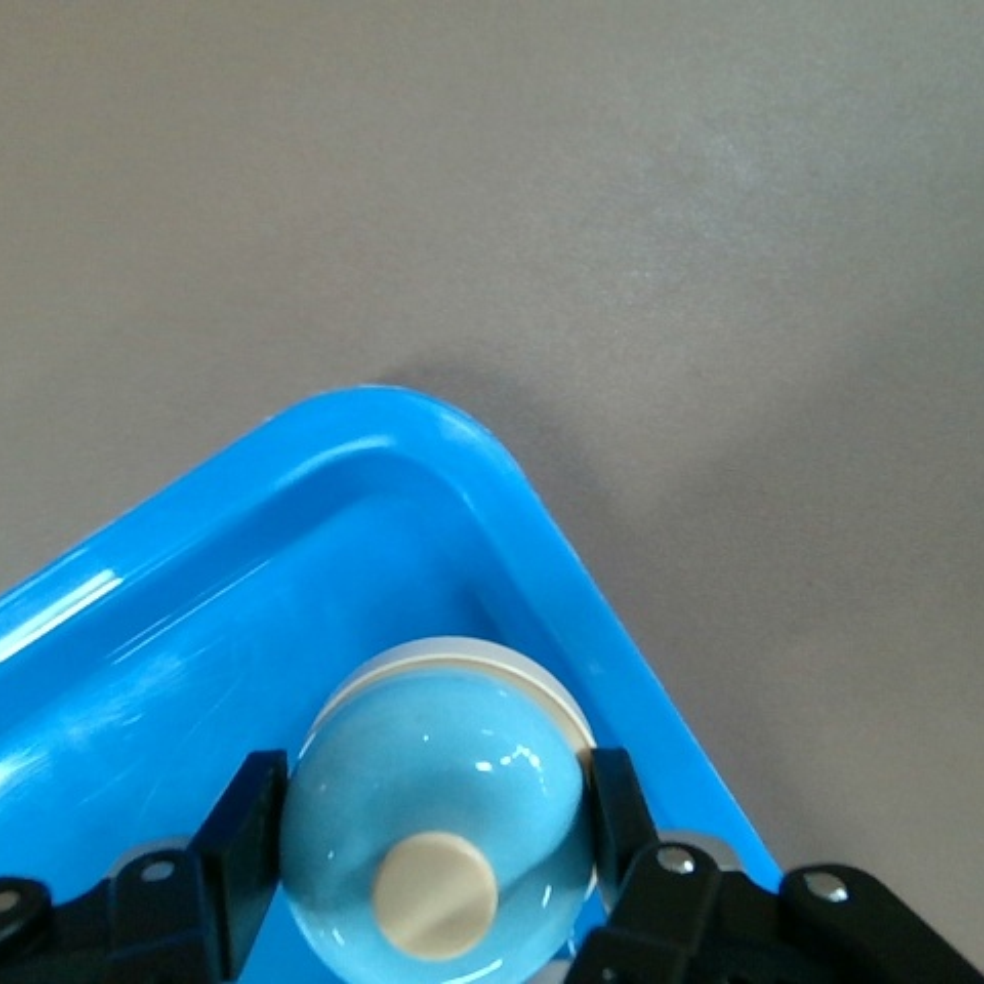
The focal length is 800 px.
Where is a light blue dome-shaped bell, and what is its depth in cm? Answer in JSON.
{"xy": [435, 825], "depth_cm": 12.7}
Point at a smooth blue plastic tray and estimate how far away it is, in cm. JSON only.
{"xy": [70, 728], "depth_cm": 19.7}
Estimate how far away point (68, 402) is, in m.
0.199
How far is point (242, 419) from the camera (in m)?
0.201
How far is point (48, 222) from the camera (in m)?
0.197
